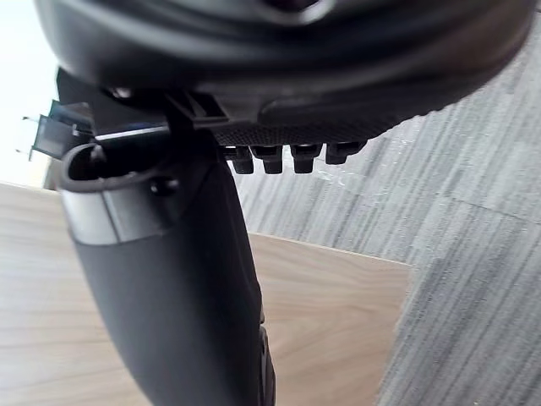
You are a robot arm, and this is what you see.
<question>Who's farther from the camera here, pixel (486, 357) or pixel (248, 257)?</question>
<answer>pixel (486, 357)</answer>
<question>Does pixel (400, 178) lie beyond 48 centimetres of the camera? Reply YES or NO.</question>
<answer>YES</answer>
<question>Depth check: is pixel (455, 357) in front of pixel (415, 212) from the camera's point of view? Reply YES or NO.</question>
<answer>YES</answer>
